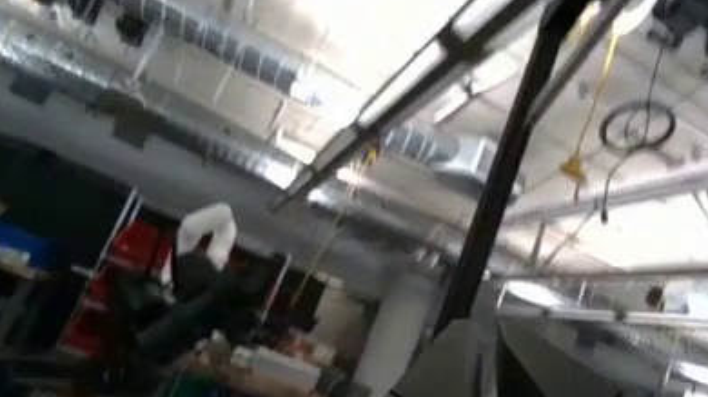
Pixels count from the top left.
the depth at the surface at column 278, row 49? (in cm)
399.0
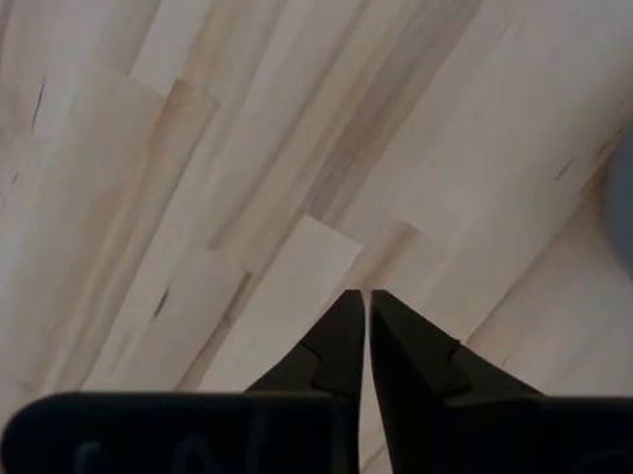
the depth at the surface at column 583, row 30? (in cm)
21.0
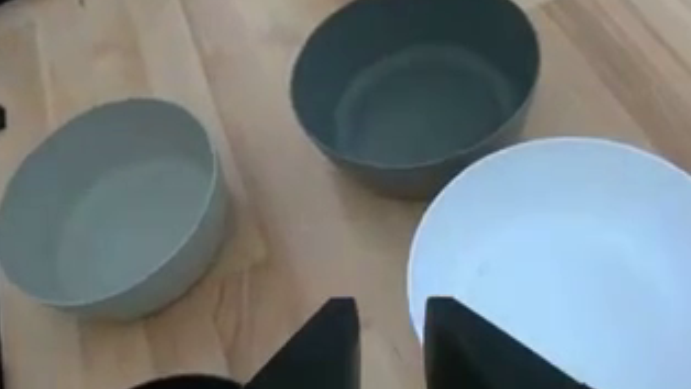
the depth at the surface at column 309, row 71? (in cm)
48.3
